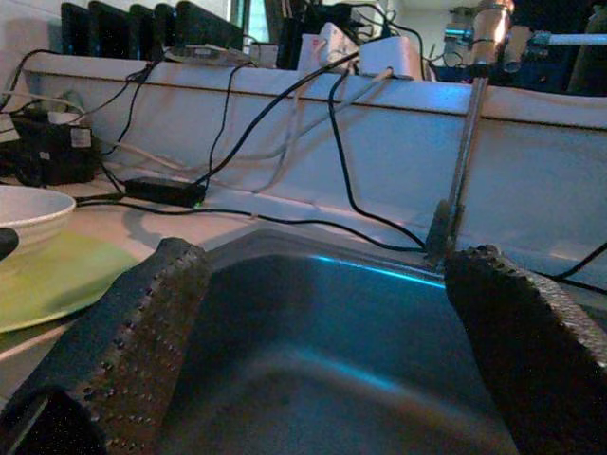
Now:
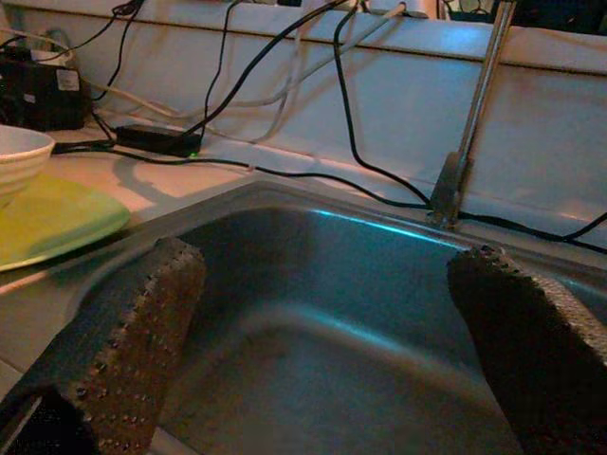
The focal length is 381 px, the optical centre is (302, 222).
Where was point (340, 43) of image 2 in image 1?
[335, 101]
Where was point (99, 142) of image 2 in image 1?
[109, 195]
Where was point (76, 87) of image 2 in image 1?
[88, 144]
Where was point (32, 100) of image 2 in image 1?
[47, 157]
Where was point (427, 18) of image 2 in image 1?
[413, 80]
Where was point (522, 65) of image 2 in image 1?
[501, 120]
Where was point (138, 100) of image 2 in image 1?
[146, 155]
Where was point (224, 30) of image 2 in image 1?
[228, 91]
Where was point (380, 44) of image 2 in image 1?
[371, 101]
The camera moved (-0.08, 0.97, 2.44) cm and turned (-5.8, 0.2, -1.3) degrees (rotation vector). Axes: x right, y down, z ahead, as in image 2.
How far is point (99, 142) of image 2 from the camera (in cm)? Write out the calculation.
Match in image 1: (109, 195)
Lens distortion: small
With the camera's turn undone = (109, 195) rotated by (5.8, -0.2, 1.3) degrees = (106, 151)
Parallax in y = 151 - 142 = 9 px, too small to triangulate
Depth by eye ≈ 59.2 cm
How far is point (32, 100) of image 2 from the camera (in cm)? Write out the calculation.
Match in image 1: (47, 157)
Lens distortion: small
With the camera's turn undone = (47, 157) rotated by (5.8, -0.2, 1.3) degrees = (41, 110)
Parallax in y = 110 - 100 = 10 px
Pixels from centre = 110 - 222 = -112 px
Depth = (focal length × move down - pixels from centre × move ahead) / parallax = (381 × 0.97 - (-112) × 2.44) / 10 = (369.57 - (-273.28)) / 10 = 642.85 / 10 = 64.3 cm
